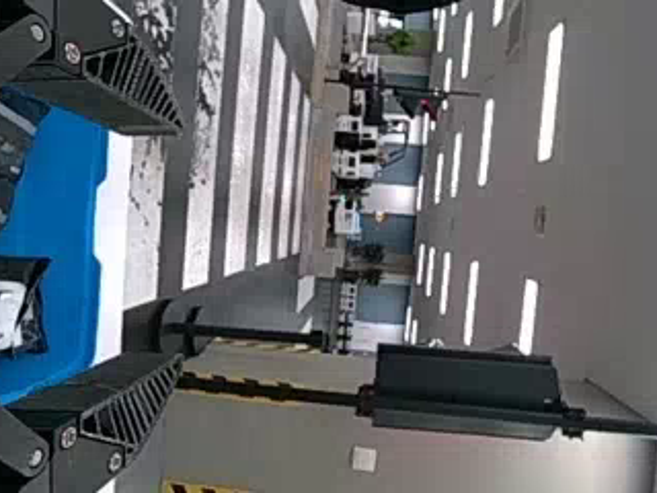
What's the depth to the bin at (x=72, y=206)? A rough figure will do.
about 18 inches
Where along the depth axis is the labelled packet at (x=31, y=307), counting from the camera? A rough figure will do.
about 17 inches
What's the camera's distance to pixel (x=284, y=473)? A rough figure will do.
about 99 inches
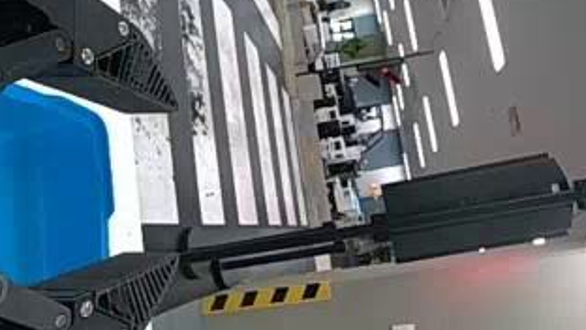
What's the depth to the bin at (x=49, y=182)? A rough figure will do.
about 19 inches
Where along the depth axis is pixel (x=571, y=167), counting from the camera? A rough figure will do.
about 122 inches
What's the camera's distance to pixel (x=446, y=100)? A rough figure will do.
about 280 inches
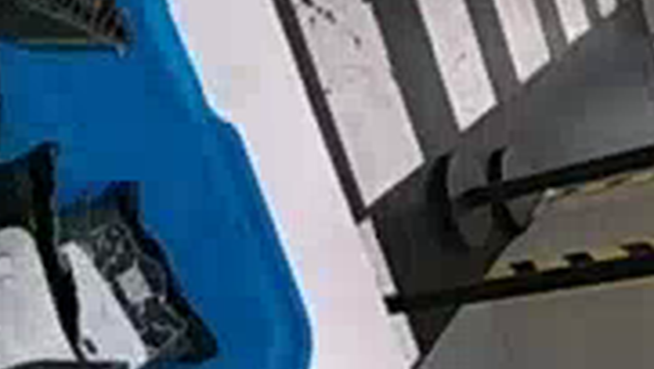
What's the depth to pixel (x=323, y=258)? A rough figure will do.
about 21 inches
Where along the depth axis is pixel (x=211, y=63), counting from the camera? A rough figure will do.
about 18 inches
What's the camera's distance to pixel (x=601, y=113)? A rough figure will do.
about 169 inches
